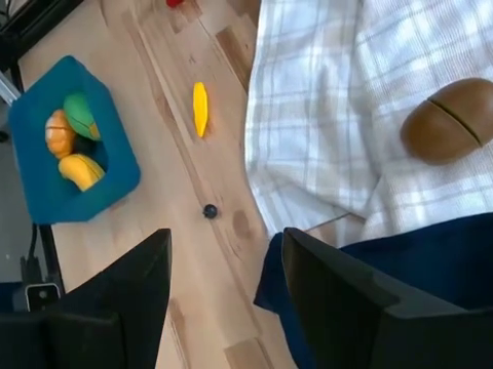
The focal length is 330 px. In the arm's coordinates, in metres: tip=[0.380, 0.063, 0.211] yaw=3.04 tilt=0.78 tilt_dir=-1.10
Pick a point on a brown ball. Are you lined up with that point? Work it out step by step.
Brown ball: pixel (461, 118)
Going straight down, the gripper lands at: (328, 263)
Gap right in the picture ≈ 0.102 m
Gap up in the picture ≈ 0.091 m
Picture right, in the arm's axes = (cos(yaw), sin(yaw)) = (cos(3.04), sin(3.04)) = (-0.995, 0.101)
Picture up, in the arm's axes = (-sin(yaw), cos(yaw)) = (-0.101, -0.995)
Move = gap right × picture right + gap up × picture up = 0.102 × (-0.995, 0.101) + 0.091 × (-0.101, -0.995) = (-0.111, -0.080) m
New position = tip + move = (0.380, 0.063) + (-0.111, -0.080) = (0.269, -0.017) m
Length of the move = √((-0.111)² + (-0.080)²) = 0.137 m
Lined up (within 0.02 m)? 0.137 ≥ 0.02, so no
